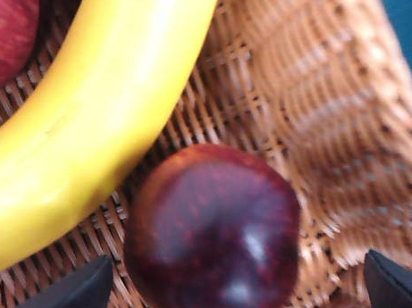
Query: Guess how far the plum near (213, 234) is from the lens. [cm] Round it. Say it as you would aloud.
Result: eleven centimetres
